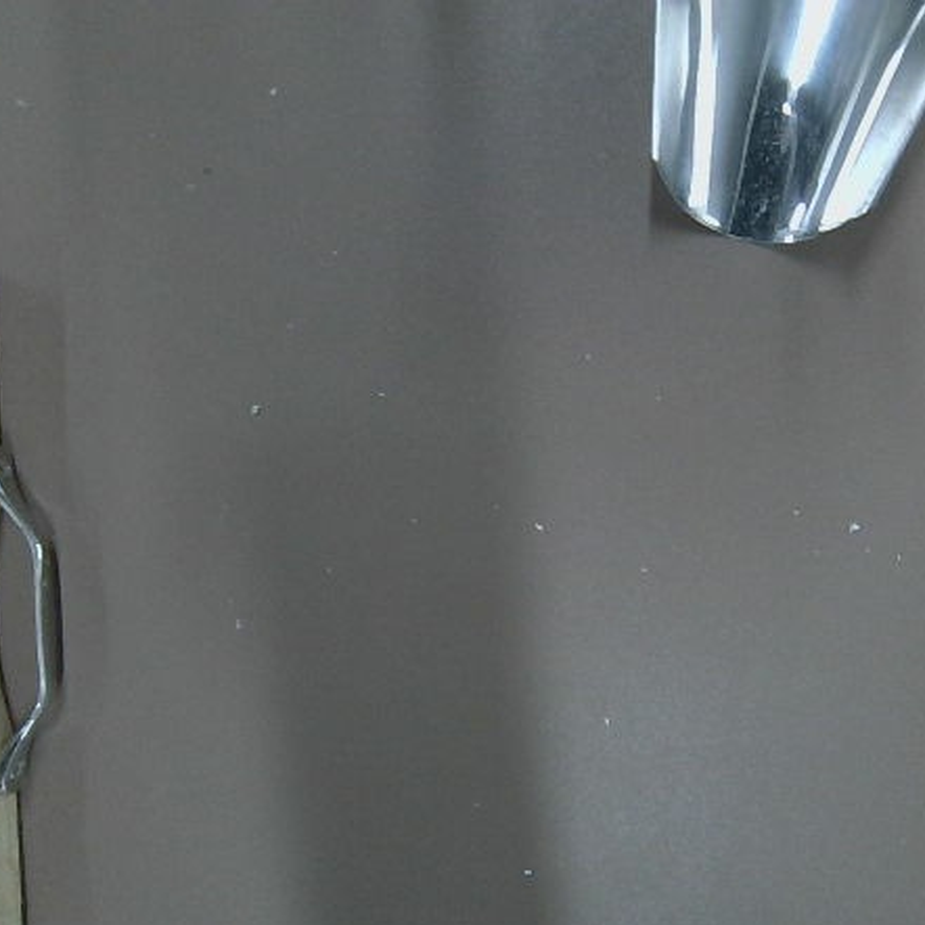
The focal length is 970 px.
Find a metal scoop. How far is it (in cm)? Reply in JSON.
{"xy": [813, 105], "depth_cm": 28.8}
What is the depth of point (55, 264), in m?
0.325
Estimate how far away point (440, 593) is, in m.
0.328
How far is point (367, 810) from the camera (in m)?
0.336
